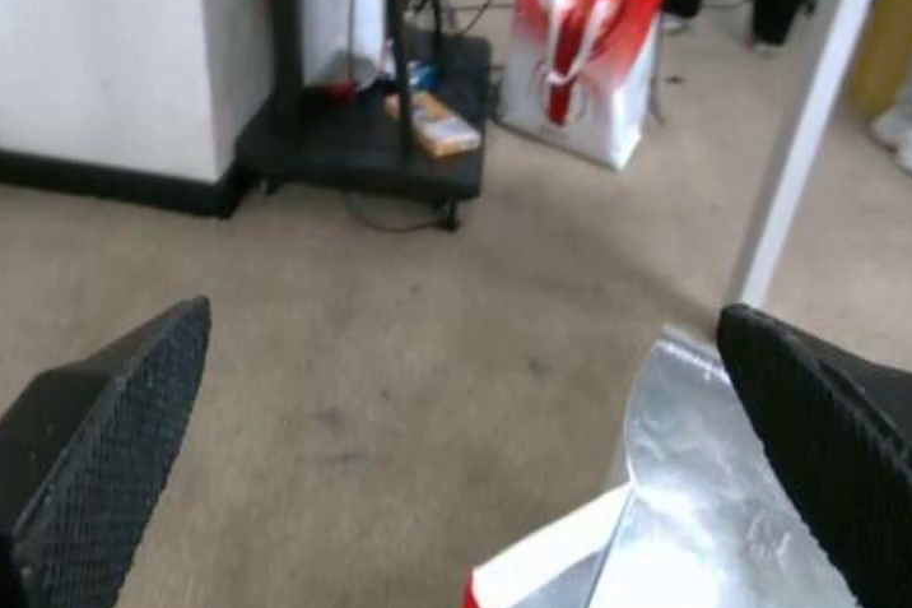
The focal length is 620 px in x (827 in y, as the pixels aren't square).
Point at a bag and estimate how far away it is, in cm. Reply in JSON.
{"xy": [582, 47], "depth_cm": 119.7}
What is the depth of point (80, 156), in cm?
100.3
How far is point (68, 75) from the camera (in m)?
0.946
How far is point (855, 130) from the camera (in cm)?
155.1
